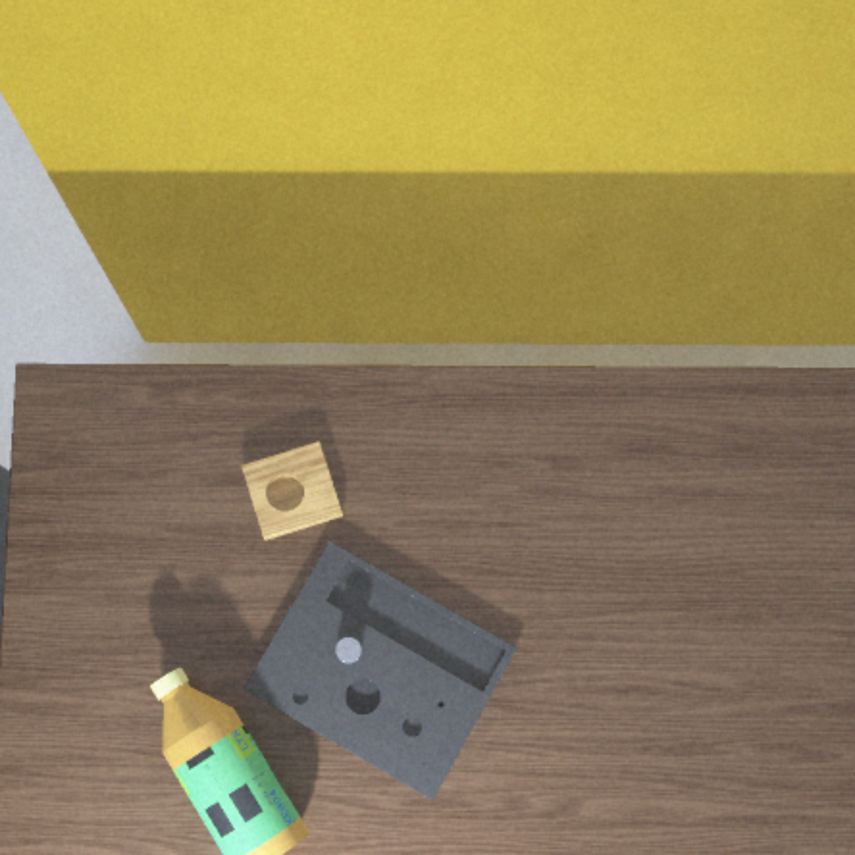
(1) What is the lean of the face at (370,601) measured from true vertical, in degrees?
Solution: around 90°
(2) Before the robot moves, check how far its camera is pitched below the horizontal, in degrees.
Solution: around 76°
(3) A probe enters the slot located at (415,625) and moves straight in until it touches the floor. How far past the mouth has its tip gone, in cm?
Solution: around 0.9 centimetres
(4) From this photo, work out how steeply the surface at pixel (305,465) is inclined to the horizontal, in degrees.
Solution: around 1°
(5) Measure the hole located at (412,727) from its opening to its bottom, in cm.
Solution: around 0.7 centimetres
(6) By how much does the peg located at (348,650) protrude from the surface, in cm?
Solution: around 2.2 centimetres
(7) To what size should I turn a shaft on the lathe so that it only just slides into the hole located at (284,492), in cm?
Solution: around 3.4 centimetres
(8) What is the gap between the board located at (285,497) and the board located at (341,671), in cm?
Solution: around 1.9 centimetres
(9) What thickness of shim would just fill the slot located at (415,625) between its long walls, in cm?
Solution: around 4.2 centimetres
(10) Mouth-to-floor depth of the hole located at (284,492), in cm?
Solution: around 1.5 centimetres
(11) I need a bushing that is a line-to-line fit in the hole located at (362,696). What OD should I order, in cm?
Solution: around 3.0 centimetres
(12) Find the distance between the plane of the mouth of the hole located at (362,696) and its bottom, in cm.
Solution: around 1.1 centimetres
